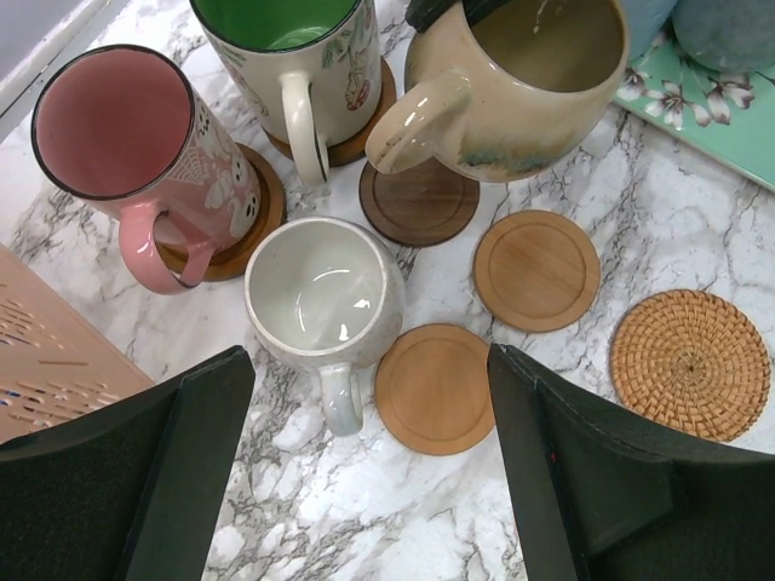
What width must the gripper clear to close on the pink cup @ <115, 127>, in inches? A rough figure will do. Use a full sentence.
The width of the pink cup @ <115, 127> is 3 inches.
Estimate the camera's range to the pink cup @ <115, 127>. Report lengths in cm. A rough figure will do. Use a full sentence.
From the lens, the pink cup @ <115, 127> is about 27 centimetres away.
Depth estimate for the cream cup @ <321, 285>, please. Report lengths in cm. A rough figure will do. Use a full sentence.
The depth of the cream cup @ <321, 285> is 34 centimetres.
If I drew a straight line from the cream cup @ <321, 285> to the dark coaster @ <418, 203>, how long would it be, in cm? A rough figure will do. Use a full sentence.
The 3D distance between the cream cup @ <321, 285> and the dark coaster @ <418, 203> comes to 9 centimetres.
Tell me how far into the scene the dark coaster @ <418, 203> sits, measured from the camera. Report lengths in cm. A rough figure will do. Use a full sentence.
The dark coaster @ <418, 203> appears at a camera distance of 35 centimetres.
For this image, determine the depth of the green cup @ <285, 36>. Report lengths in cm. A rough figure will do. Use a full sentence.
From the viewpoint of this photo, the green cup @ <285, 36> is 35 centimetres away.
